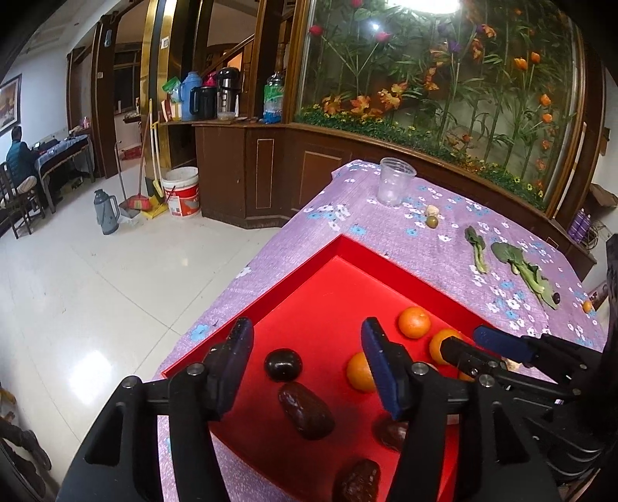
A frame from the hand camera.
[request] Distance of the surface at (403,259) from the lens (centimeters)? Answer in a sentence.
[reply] I'd say 33 centimeters.
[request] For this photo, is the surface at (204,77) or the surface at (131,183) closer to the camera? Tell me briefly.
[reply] The surface at (204,77), I think.
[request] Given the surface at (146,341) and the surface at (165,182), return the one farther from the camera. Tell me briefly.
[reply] Farther: the surface at (165,182)
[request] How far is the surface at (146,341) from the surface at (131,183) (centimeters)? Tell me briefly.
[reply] Approximately 216 centimeters.
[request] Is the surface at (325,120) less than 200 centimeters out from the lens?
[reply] Yep
